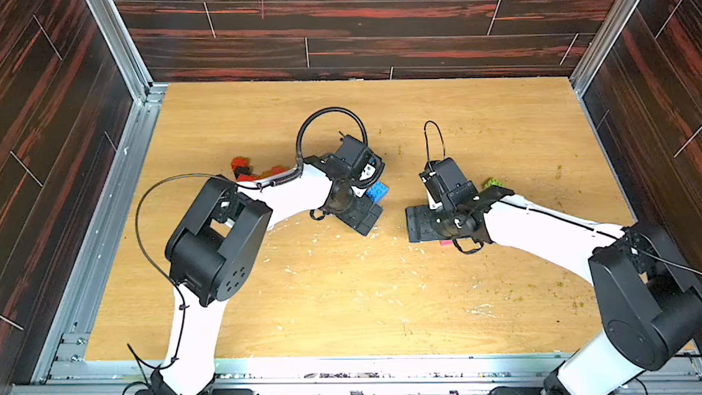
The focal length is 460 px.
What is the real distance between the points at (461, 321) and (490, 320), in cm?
5.4
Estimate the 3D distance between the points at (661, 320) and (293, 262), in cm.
63.0
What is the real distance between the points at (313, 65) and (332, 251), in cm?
51.1
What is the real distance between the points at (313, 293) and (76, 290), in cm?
49.0
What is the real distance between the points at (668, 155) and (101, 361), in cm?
115.3
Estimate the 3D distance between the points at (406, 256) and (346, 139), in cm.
29.1
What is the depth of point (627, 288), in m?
0.457
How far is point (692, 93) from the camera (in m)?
0.856
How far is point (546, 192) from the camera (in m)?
1.023
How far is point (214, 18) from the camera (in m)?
1.081
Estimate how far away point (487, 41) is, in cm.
114.1
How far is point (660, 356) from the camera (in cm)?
44.9
